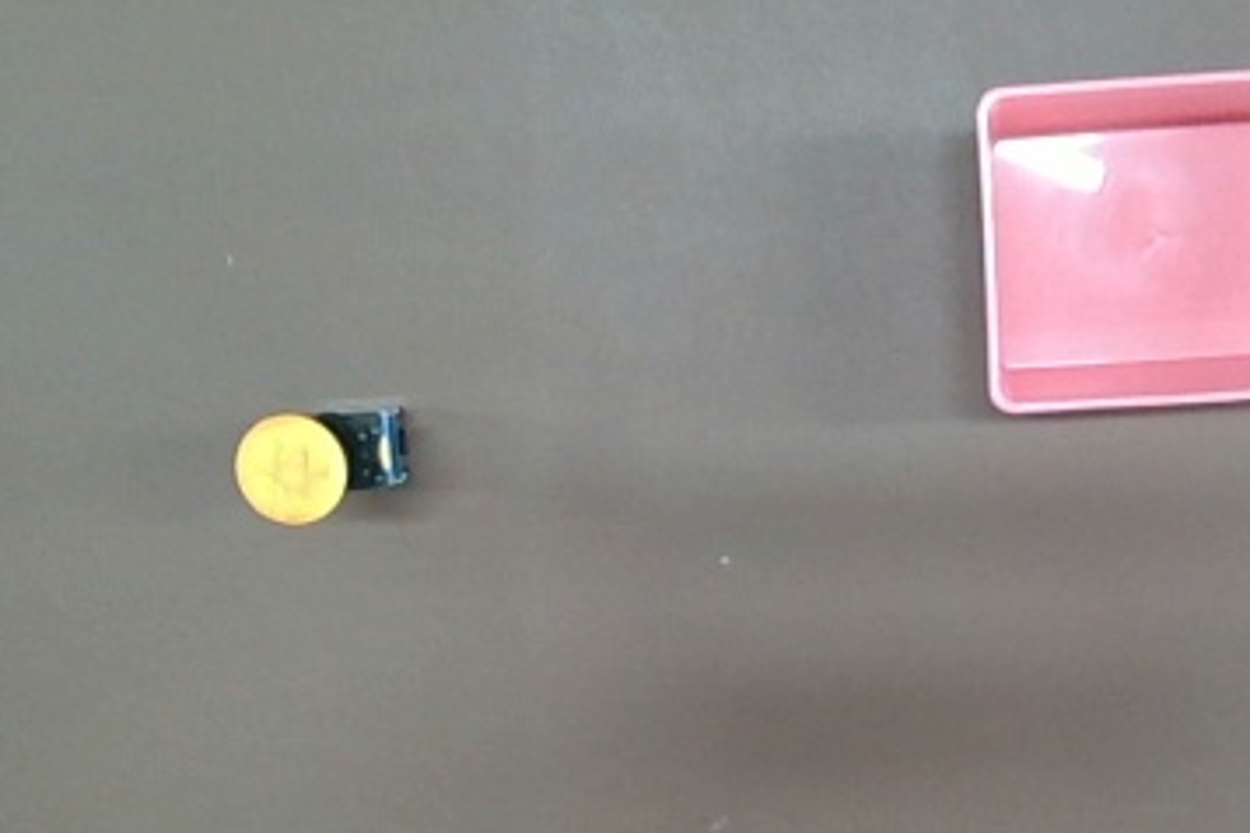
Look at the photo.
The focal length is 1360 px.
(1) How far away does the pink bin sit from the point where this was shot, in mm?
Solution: 523 mm
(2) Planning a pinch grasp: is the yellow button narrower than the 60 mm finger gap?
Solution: Yes
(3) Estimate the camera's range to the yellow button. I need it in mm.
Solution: 471 mm
